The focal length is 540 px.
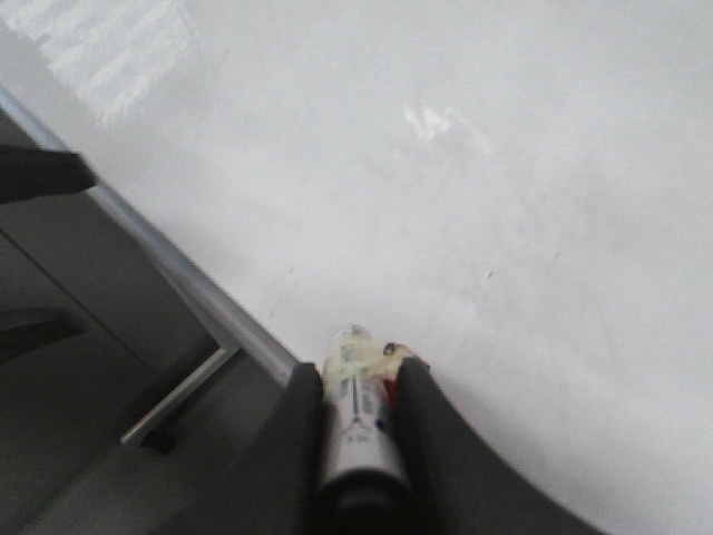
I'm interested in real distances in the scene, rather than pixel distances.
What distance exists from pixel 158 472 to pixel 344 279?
1.192 metres

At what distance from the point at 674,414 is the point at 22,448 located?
1245 mm

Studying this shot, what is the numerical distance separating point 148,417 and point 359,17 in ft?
3.946

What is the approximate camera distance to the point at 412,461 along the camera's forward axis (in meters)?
0.084

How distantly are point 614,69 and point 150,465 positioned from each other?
1.346 m

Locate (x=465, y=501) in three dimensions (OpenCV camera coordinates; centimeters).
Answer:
(1.3, 2.9, 6.6)

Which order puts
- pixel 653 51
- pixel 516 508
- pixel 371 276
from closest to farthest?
pixel 516 508 < pixel 653 51 < pixel 371 276

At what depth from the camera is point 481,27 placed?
0.707 feet

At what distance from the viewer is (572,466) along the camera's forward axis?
208mm

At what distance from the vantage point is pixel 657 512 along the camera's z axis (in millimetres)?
191

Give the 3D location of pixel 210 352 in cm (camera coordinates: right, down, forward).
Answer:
(-35.7, 22.9, 129.3)

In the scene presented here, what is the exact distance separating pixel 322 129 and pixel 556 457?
181mm

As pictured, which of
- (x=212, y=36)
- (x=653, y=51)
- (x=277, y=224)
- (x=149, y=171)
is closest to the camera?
(x=653, y=51)

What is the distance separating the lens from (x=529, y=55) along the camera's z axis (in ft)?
0.670

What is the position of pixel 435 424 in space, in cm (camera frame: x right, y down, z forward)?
(1.2, 2.6, 8.6)

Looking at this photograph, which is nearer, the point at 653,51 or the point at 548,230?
the point at 653,51

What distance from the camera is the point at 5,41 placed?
1.812 ft

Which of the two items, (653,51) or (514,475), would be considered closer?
(514,475)

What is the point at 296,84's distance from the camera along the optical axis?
0.934 ft

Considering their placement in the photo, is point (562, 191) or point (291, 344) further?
point (291, 344)

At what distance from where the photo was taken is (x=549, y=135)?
0.662 ft

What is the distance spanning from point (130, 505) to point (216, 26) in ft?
4.019

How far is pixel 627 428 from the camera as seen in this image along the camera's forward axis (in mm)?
194
